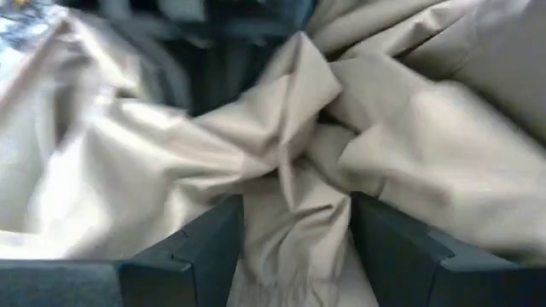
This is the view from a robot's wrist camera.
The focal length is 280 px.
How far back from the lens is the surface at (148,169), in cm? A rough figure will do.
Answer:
Roughly 10 cm.
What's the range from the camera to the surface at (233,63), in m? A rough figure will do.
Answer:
Roughly 0.11 m.
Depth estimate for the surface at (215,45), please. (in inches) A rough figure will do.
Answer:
Around 4 in.
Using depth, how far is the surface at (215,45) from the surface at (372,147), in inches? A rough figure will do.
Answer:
Estimated: 3 in.
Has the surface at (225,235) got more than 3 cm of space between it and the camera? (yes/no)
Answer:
Yes.
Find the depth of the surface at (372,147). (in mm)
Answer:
That's 99 mm.
